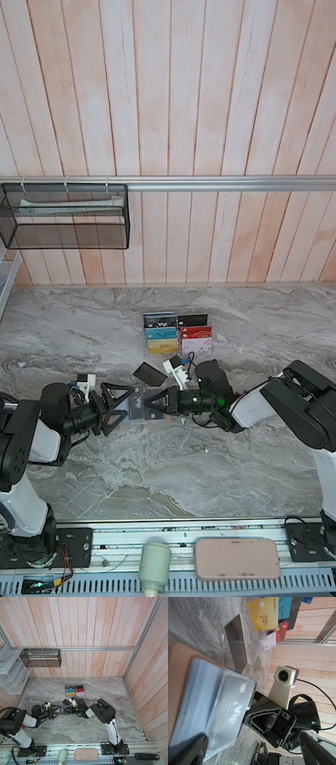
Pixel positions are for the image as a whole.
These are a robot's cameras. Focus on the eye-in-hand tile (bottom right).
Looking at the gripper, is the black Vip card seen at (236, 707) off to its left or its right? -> The answer is left.
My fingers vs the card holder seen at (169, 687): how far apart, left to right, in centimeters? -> For the card holder seen at (169, 687): 4.9 centimeters to the left.
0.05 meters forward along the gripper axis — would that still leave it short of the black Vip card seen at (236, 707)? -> No.
